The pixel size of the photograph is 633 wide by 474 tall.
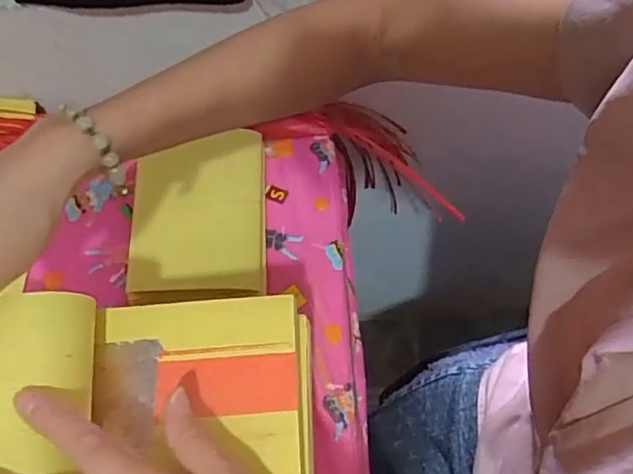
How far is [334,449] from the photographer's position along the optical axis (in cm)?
46.5

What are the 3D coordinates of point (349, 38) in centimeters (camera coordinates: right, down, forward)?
(2.0, -12.2, 36.2)

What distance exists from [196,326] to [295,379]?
67 millimetres

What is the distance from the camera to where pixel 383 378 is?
1.306 meters

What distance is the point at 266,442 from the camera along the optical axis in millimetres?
315

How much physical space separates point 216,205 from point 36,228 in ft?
0.803

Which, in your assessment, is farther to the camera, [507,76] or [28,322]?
[507,76]

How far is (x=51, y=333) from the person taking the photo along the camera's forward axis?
1.020ft

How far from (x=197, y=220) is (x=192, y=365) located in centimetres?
20.8

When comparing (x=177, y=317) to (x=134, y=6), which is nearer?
(x=177, y=317)

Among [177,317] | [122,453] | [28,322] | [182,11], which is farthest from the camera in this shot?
[182,11]

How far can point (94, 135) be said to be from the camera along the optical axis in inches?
11.78

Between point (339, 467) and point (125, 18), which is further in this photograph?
point (125, 18)

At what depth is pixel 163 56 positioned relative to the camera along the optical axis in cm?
57.8

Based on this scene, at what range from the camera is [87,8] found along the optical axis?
0.498 m

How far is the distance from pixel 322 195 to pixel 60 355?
310 mm

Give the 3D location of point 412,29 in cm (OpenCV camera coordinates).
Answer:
(6.0, -12.9, 36.7)

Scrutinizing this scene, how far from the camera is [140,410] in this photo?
0.332 meters

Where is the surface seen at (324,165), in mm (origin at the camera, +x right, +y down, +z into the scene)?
(8, -70, 577)

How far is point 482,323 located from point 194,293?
0.937 meters

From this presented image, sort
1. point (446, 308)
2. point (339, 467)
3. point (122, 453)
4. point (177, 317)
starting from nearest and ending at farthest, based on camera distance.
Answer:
point (122, 453), point (177, 317), point (339, 467), point (446, 308)

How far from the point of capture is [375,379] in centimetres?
130.3

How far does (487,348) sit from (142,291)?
41.9 centimetres
